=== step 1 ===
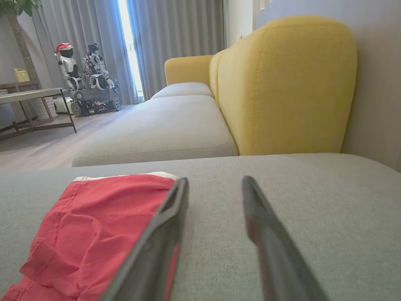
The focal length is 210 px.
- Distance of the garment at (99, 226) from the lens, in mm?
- About 218 mm.
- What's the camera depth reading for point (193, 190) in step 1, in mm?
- About 338 mm.
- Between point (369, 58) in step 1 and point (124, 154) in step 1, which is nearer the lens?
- Point (369, 58) in step 1.
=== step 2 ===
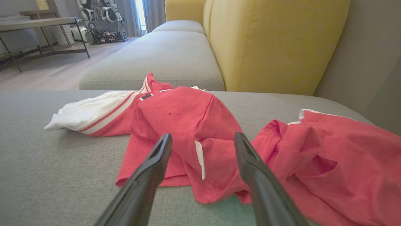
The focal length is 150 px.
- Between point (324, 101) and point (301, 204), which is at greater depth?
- Point (324, 101).
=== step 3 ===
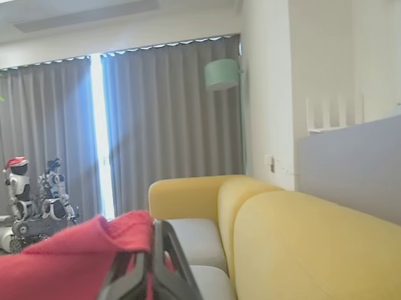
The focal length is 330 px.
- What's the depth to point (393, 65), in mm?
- About 1325 mm.
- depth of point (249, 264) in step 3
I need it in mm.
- About 884 mm.
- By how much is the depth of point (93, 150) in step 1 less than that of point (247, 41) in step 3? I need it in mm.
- 2409 mm.
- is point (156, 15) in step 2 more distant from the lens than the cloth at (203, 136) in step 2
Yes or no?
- Yes.
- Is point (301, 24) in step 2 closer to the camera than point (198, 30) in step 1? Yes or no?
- Yes.
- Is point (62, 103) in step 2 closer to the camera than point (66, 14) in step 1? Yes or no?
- Yes.
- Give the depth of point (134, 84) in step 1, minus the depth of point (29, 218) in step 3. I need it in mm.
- 605 mm.
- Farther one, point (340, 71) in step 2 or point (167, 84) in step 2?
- Point (340, 71) in step 2.
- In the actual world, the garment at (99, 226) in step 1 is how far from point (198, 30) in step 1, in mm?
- About 3795 mm.
